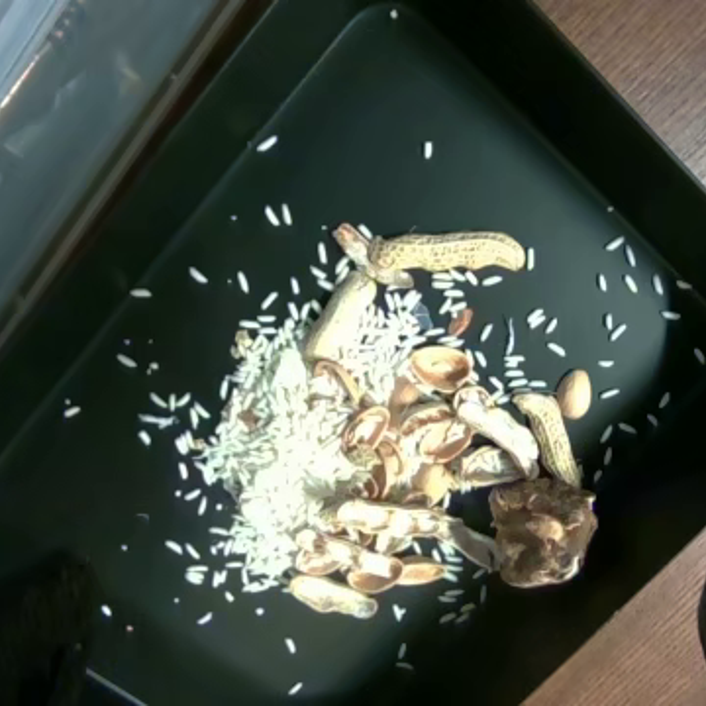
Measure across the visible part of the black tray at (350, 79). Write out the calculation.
Physical size ≈ 19.5 cm
Edge pixels: (78, 256), (573, 648)
Size in the image = √((573 − 78)² + (648 − 256)²) = 631 px
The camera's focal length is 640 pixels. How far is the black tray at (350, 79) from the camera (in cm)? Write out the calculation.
Distance = focal length × physical size ÷ size in the image = 640 × 19.5 ÷ 631 = 19.8 cm
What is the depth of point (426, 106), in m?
0.198
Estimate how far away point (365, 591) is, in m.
0.226
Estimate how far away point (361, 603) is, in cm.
23.4
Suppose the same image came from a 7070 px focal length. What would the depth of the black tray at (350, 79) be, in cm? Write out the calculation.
Distance = focal length × physical size ÷ size in the image = 7070 × 19.5 ÷ 631 = 218.5 cm
